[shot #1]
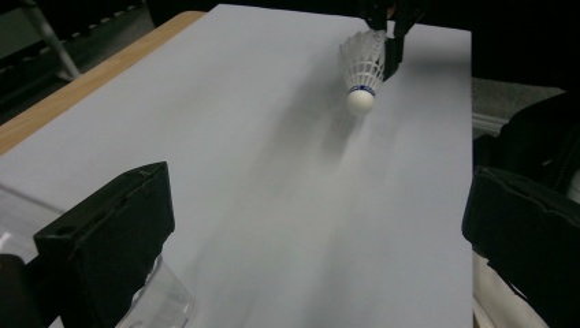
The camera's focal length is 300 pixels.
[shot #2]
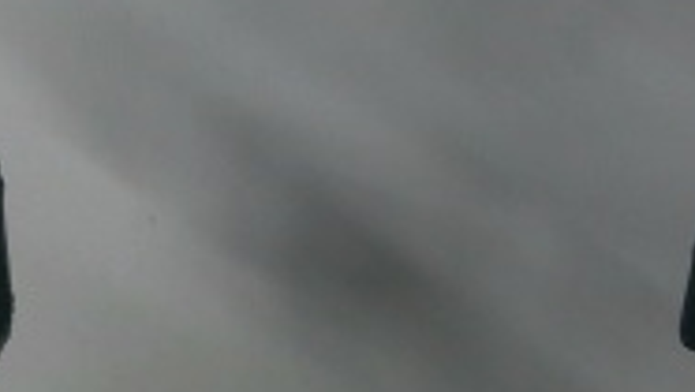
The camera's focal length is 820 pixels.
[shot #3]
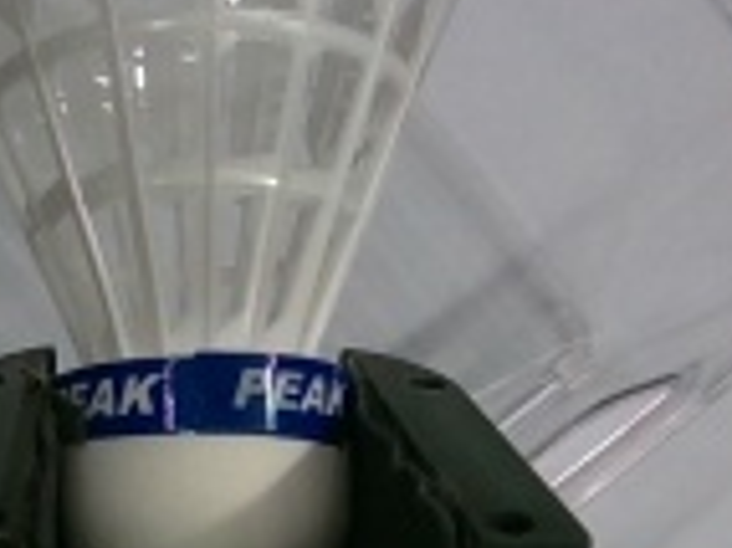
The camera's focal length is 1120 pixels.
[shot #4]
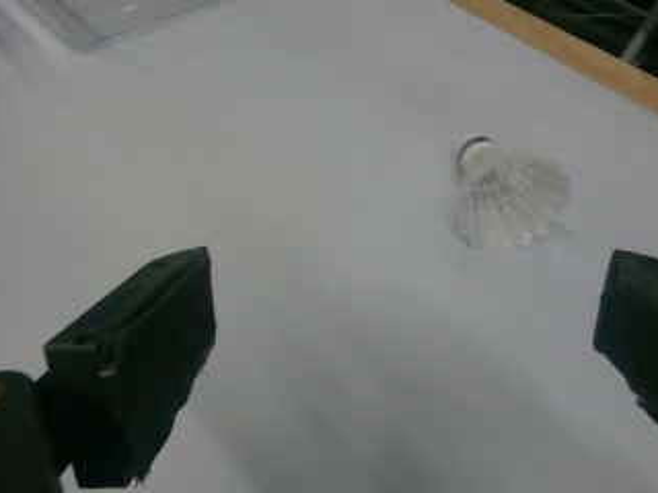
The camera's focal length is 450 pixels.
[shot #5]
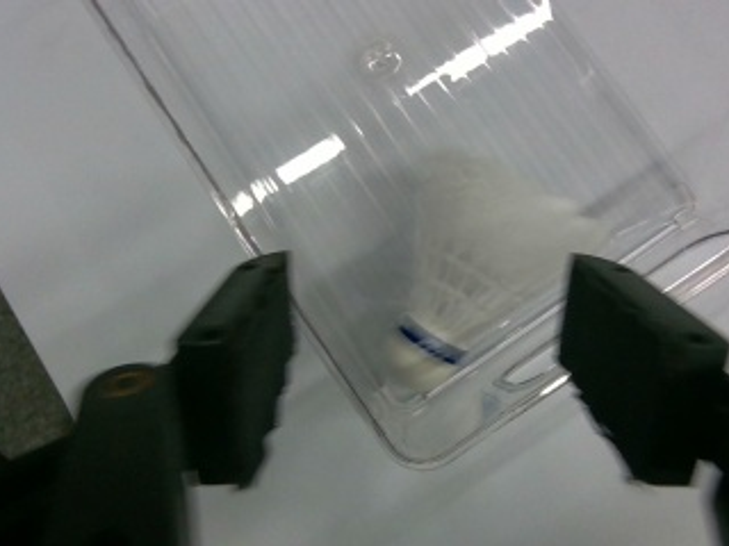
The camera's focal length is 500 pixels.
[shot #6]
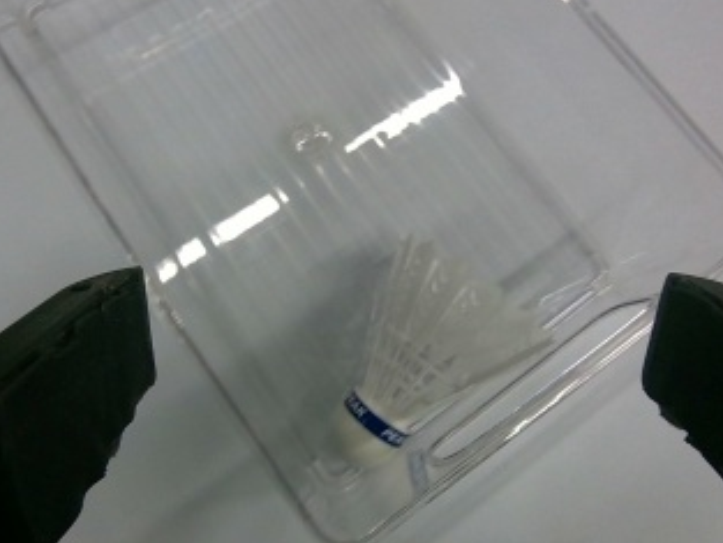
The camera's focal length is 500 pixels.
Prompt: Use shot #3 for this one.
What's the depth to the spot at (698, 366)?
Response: Roughly 10.2 in from the viewpoint.

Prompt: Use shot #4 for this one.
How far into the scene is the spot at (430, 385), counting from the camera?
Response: It's about 8.4 in away.

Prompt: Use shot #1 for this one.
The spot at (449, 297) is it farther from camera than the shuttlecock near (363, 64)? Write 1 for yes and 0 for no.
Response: 0

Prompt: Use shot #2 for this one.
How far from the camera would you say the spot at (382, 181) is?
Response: Approximately 5.3 in.

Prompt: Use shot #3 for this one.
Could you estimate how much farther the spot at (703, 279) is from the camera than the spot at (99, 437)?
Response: Close to 6.9 in.

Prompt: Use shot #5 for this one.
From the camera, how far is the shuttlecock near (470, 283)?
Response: Roughly 7.6 in.

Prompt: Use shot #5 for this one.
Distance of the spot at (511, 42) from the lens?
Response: The camera is 8.1 in from the spot at (511, 42).

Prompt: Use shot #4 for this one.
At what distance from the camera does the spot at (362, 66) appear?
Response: That's 14.2 in.

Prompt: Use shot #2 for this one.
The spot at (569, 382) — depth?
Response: Approximately 5.6 in.

